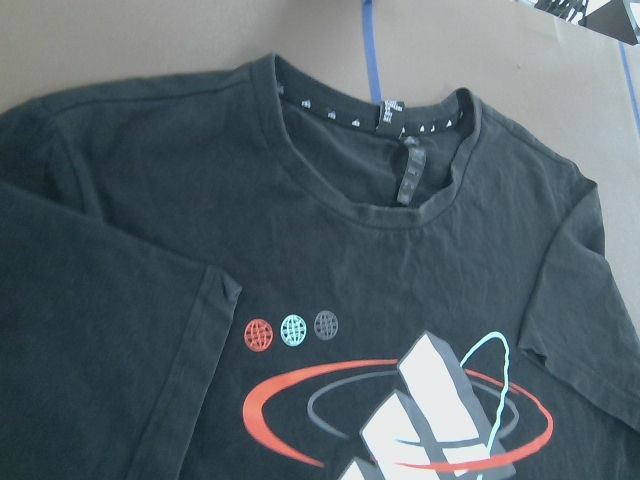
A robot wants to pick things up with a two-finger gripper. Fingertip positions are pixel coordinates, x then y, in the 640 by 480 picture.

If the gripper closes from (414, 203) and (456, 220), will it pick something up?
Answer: No

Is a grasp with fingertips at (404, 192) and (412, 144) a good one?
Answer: No

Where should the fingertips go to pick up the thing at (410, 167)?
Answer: [[389, 159], [427, 176]]

